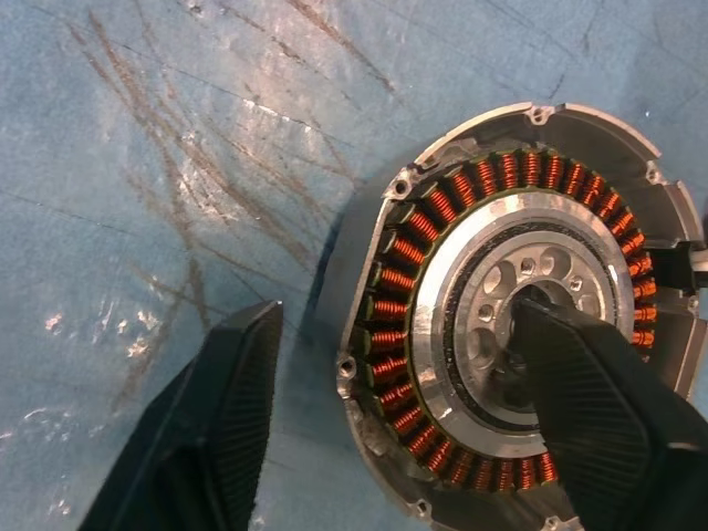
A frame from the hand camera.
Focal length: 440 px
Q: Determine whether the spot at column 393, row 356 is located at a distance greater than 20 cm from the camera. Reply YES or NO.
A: NO.
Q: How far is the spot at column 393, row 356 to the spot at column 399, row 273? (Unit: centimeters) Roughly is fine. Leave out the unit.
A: 2
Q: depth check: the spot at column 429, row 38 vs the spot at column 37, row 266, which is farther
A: spot at column 429, row 38
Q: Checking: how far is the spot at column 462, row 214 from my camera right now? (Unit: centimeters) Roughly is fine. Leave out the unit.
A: 10
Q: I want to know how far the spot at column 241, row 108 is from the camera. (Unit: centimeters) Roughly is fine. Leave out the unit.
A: 11
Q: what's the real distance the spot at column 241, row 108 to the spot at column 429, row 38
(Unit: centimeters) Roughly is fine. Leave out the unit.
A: 6
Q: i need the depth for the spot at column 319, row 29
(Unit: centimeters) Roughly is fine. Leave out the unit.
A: 11
